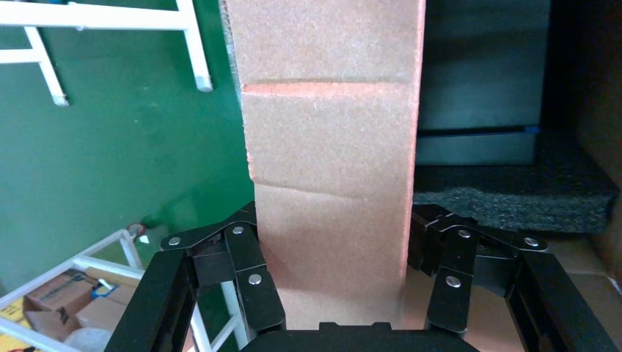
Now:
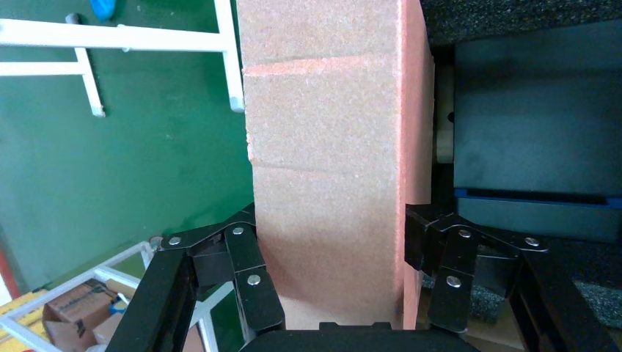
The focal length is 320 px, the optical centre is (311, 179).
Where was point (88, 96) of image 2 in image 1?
[47, 84]
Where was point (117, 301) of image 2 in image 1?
[99, 286]
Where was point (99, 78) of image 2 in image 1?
[57, 65]
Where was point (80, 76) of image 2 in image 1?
[37, 64]
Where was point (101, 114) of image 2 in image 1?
[64, 102]
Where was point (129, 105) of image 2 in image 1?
[93, 91]
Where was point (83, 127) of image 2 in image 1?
[45, 118]
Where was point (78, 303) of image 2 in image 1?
[58, 292]
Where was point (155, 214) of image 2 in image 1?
[131, 202]
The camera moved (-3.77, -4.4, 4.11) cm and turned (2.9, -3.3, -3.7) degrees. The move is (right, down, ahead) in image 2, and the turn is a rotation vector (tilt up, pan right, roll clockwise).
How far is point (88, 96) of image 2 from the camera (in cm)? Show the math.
Match in image 1: (47, 84)
Lens distortion: small
With the camera's turn undone = (47, 84) rotated by (-2.9, 3.3, 3.7) degrees = (86, 90)
Disparity in y = 90 − 96 = -6 px, too small to triangulate
Depth ≈ 172.9 cm
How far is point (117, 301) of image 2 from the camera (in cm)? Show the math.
Match in image 1: (99, 286)
Lens distortion: small
With the camera's turn undone = (99, 286) rotated by (-2.9, 3.3, 3.7) degrees = (115, 287)
Disparity in y = 287 − 301 = -14 px
Pixels from centre = 287 − 179 = 108 px
Depth = (focal length × move down − pixels from centre × move ahead) / disparity = (320 × (-4.4) − 108 × 4.11) / (-14) = (-1408 − 443.88) / (-14) = -1851.88 / (-14) = 132.3 cm
